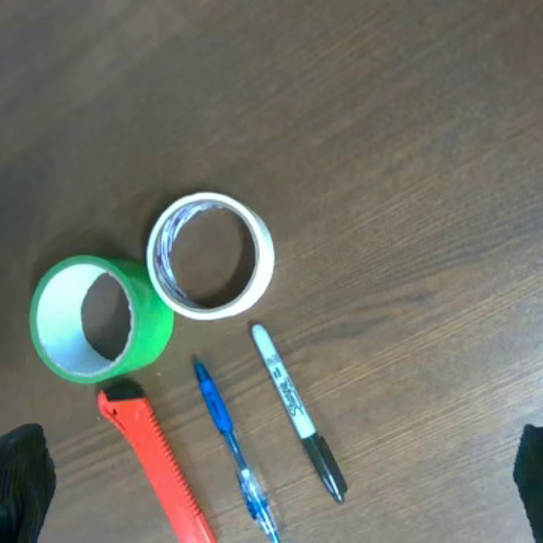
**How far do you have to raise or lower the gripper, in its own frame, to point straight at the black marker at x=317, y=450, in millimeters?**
186 down

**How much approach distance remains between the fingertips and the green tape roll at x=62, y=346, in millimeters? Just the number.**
235

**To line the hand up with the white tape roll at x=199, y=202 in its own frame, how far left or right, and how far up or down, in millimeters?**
66 left, 33 down

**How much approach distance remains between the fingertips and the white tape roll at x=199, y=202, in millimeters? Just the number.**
273

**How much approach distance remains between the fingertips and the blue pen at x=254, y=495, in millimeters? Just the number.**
182

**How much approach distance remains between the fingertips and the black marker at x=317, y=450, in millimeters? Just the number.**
188

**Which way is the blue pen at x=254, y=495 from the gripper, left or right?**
left

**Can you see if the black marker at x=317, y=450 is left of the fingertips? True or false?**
false

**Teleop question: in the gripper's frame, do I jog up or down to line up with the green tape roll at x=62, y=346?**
down

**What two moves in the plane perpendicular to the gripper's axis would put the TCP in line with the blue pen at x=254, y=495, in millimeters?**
26 left, 224 down

